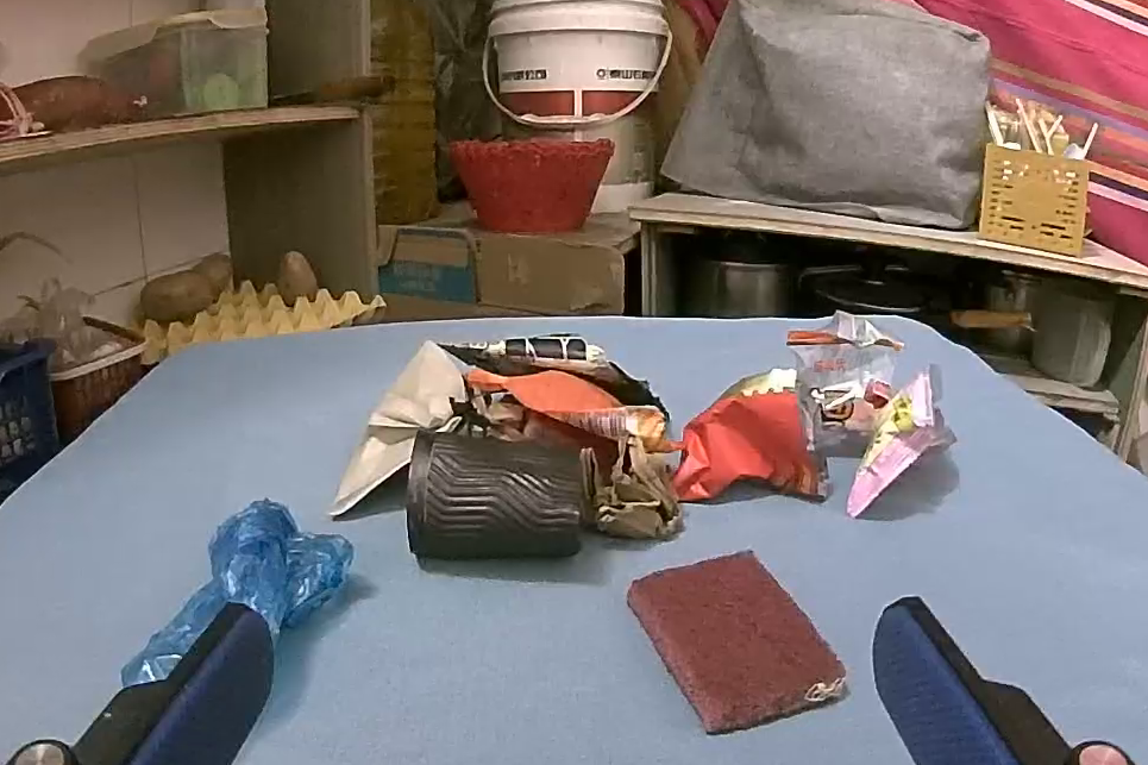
To keep the part of the blue plastic bag at 268,568 in view, which half of the photo should you cover, the left or right?
=> right
Would a gripper entering from the left border of the photo reach the blue plastic bag at 268,568 sooner than one entering from the right border?
=> yes
